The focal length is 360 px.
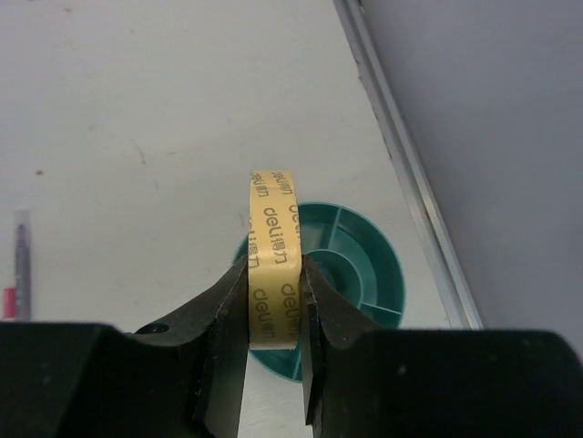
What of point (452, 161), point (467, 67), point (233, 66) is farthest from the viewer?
point (233, 66)

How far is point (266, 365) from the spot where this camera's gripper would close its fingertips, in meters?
0.160

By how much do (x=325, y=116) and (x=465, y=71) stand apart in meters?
0.155

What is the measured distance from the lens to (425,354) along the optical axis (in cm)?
3.3

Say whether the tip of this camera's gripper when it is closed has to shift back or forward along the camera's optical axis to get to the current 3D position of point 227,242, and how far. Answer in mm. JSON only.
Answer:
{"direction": "forward", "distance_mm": 242}

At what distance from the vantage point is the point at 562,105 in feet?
0.874

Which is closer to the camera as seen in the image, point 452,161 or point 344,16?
point 452,161

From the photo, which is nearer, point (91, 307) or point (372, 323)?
point (372, 323)

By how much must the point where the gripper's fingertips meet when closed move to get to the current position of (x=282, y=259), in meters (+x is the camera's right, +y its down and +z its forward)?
(0.003, -0.004, -0.020)

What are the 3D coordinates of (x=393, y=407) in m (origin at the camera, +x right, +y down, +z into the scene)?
(0.010, 0.017, 0.034)

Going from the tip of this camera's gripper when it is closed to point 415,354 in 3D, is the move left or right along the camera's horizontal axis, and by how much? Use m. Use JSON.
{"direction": "right", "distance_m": 0.018}

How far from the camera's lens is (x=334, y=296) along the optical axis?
0.333 feet

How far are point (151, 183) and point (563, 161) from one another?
390 millimetres

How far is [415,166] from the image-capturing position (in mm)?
441

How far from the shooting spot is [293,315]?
0.435 feet

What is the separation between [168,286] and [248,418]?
159 mm

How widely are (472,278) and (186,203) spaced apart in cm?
34.5

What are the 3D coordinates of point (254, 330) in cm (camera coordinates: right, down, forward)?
(-1.4, 3.9, 13.3)

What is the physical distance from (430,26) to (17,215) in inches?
19.23

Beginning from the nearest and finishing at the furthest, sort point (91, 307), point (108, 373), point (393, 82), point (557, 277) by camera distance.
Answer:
1. point (108, 373)
2. point (557, 277)
3. point (91, 307)
4. point (393, 82)

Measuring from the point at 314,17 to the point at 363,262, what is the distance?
0.326 m

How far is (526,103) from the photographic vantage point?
29.6 cm

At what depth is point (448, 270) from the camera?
42.0 centimetres

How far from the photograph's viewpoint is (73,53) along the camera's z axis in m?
0.420

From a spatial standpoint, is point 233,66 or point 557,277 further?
point 233,66

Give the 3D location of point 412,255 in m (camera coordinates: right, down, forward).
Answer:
(0.137, 0.035, 0.404)

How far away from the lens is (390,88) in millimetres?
473
